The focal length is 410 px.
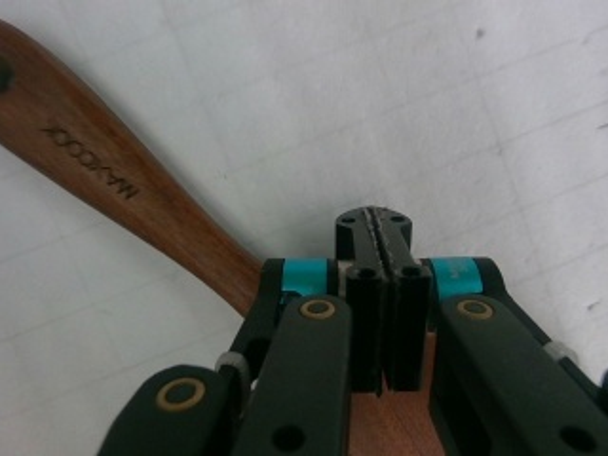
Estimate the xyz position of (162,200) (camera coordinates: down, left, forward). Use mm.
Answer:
(-7, 33, 99)

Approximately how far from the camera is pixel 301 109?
0.109m

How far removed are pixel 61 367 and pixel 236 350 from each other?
77 millimetres

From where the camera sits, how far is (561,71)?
0.109 meters

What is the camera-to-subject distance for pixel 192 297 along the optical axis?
11.3cm

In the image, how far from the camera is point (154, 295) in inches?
4.46

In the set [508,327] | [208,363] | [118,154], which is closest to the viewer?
[508,327]

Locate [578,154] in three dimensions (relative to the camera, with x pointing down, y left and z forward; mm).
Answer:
(-21, -77, 111)

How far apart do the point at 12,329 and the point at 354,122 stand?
0.107m

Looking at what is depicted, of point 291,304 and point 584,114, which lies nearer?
point 291,304

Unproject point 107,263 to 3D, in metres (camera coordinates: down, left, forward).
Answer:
(0.009, 0.052, 0.112)

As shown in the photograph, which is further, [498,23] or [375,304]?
[498,23]

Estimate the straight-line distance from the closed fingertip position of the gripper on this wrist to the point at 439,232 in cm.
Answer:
2.3

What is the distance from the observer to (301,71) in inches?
4.28

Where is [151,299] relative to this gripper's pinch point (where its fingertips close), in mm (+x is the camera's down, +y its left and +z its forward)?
(13, 56, 2)

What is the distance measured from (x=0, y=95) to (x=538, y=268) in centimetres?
14.4

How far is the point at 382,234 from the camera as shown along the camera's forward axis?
80 millimetres

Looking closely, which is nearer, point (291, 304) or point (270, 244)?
point (291, 304)

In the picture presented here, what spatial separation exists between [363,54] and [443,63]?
0.071 feet

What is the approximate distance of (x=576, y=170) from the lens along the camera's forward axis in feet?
0.366

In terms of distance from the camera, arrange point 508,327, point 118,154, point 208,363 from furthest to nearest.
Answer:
1. point 208,363
2. point 118,154
3. point 508,327

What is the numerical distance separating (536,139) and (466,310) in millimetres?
72

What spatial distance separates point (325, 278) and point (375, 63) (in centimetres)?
6.6

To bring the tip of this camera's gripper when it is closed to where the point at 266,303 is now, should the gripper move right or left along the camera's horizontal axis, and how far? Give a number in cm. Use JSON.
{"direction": "left", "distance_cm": 2.1}

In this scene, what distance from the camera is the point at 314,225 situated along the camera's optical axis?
4.41 inches

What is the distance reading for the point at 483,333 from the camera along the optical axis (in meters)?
0.058

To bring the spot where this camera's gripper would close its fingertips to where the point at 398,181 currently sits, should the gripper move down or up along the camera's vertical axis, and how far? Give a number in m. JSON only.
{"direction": "up", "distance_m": 0.019}
